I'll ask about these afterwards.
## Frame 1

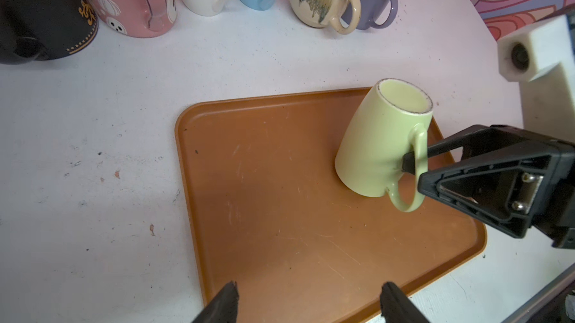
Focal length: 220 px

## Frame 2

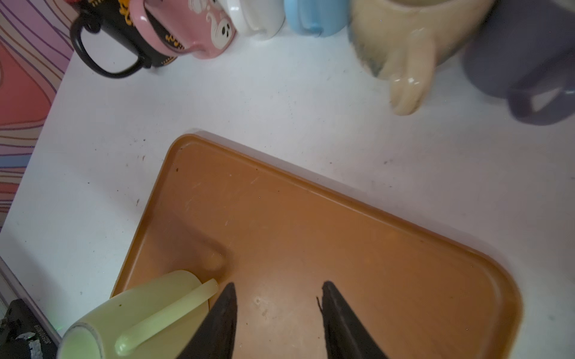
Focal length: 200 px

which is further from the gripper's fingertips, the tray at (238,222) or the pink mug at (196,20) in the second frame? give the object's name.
the pink mug
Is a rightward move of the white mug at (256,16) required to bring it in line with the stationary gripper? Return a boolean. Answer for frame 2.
true
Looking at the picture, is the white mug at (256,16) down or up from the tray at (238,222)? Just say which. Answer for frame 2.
up
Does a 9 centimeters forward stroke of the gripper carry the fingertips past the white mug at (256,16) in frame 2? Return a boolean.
false
